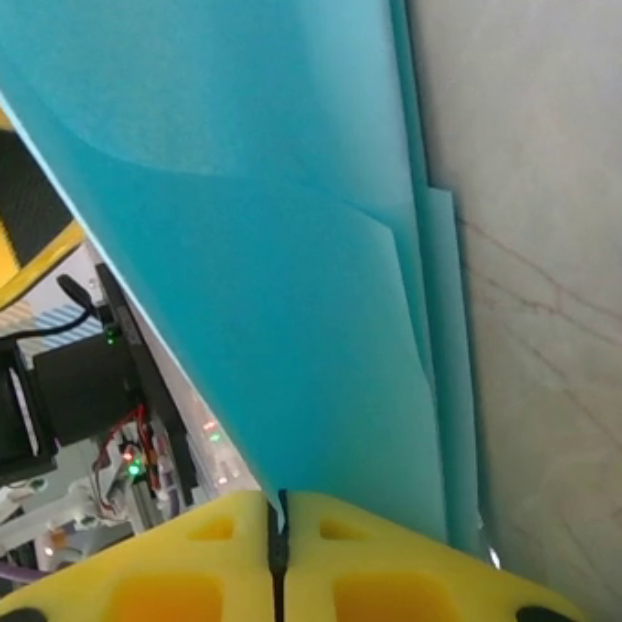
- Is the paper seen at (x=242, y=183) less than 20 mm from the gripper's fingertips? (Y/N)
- N.
